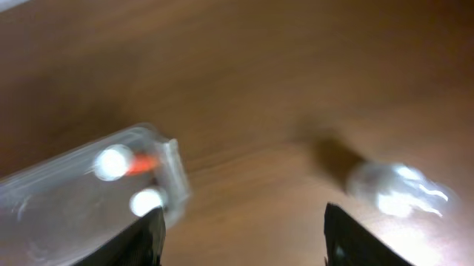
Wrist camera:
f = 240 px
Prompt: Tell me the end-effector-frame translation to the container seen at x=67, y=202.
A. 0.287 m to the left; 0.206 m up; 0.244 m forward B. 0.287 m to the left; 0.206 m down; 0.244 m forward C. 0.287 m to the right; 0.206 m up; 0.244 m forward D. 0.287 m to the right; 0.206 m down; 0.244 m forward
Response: B. 0.287 m to the left; 0.206 m down; 0.244 m forward

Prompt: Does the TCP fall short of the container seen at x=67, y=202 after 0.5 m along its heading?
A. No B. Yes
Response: A. No

